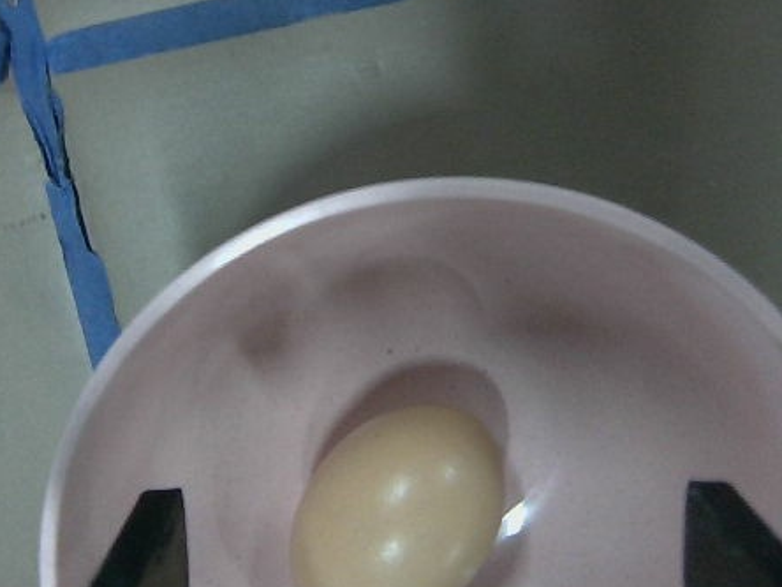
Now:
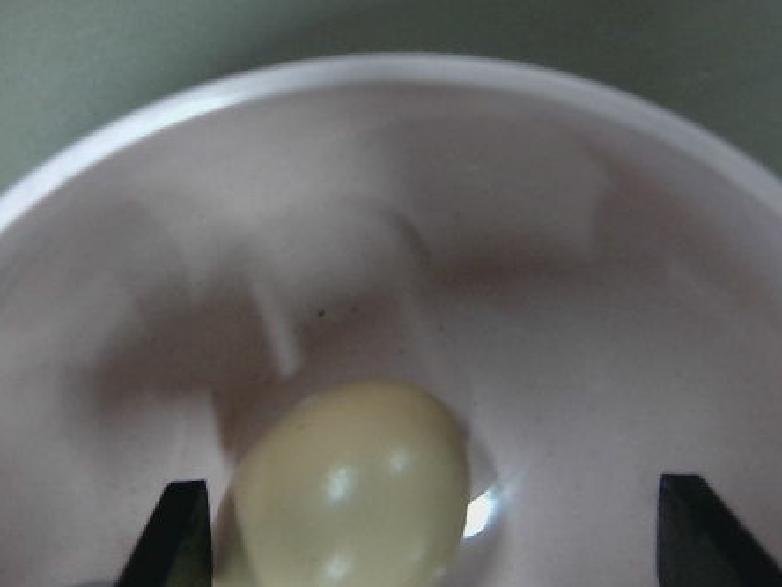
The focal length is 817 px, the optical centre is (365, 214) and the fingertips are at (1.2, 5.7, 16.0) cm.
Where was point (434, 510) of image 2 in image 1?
[472, 516]
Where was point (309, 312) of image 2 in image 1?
[380, 350]
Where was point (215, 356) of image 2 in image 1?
[305, 379]
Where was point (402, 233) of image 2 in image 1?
[461, 292]
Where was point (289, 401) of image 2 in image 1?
[360, 417]
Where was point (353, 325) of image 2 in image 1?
[415, 361]
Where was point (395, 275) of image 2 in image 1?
[452, 324]
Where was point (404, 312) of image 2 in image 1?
[457, 354]
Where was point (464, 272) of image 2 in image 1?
[508, 326]
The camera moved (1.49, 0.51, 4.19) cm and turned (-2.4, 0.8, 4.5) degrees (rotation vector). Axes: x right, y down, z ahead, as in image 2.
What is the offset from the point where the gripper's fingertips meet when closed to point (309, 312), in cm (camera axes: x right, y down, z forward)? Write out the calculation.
In image 1: (380, 350)
Lens distortion: small
Corrected for the turn = (380, 350) rotated by (2.4, -0.8, -4.5) degrees = (378, 314)
Disparity in x = 378 - 309 = 69 px
Pixels from centre = 378 - 365 = 13 px
Depth = (focal length × move right - pixels from centre × move ahead) / disparity = (817 × 1.49 - 13 × 4.19) / 69 = (1217.33 - 54.47) / 69 = 1162.86 / 69 = 16.9 cm
Right of the camera = (x - centre x) × depth / focal length = (309 - 365) × 16.9 / 817 = -1.2 cm
Down from the camera = (y - centre y) × depth / focal length = (312 - 214) × 16.9 / 817 = 2.0 cm
Offset = (right, down, depth) - fingertips = (-1.2, 2.0, 16.9) - (1.2, 5.7, 16.0) = (-2.4, -3.7, 0.9) cm
If I closed now, would that point be between the fingertips? no
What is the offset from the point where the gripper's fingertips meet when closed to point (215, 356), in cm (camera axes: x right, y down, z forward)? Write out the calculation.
In image 1: (305, 379)
Lens distortion: small
Corrected for the turn = (305, 379) rotated by (2.4, -0.8, -4.5) degrees = (306, 348)
Disparity in x = 306 - 215 = 91 px
Pixels from centre = 306 - 365 = -59 px
Depth = (focal length × move right - pixels from centre × move ahead) / disparity = (817 × 1.49 - (-59) × 4.19) / 91 = (1217.33 - (-247.21)) / 91 = 1464.54 / 91 = 16.1 cm
Right of the camera = (x - centre x) × depth / focal length = (215 - 365) × 16.1 / 817 = -3.0 cm
Down from the camera = (y - centre y) × depth / focal length = (356 - 214) × 16.1 / 817 = 2.8 cm
Offset = (right, down, depth) - fingertips = (-3.0, 2.8, 16.1) - (1.2, 5.7, 16.0) = (-4.2, -2.9, 0.1) cm
If I closed now, would that point be between the fingertips? no
